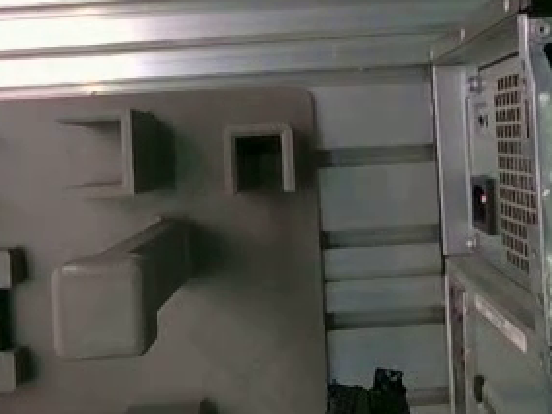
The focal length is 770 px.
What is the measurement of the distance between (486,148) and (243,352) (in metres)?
0.153

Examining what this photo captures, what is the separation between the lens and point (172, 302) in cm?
38.3

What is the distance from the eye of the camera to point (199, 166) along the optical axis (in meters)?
0.378

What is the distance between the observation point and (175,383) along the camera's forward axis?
38.6 cm

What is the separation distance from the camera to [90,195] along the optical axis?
36.7 cm

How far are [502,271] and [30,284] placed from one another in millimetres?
222

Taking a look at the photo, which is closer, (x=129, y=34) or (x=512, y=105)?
(x=512, y=105)

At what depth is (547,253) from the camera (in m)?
0.208

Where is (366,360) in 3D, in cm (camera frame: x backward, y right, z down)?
(-38.7, 4.5, 7.5)

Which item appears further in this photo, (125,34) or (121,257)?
(125,34)

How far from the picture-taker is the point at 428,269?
38.2cm

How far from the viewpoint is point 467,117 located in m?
0.361

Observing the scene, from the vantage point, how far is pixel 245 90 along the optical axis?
375 millimetres

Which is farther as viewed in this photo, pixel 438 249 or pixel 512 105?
pixel 438 249

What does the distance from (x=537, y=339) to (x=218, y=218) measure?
7.55 inches

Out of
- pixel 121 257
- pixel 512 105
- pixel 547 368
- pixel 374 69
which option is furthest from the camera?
pixel 374 69

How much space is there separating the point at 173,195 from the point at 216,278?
0.149 feet

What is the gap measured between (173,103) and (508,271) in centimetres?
17.6

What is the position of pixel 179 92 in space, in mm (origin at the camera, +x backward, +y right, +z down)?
(-377, -47, -56)

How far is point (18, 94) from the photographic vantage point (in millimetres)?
385

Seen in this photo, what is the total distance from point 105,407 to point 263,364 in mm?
78

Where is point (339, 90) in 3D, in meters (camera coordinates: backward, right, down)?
(-0.377, 0.031, -0.058)

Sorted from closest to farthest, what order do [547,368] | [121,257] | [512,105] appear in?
[547,368], [121,257], [512,105]
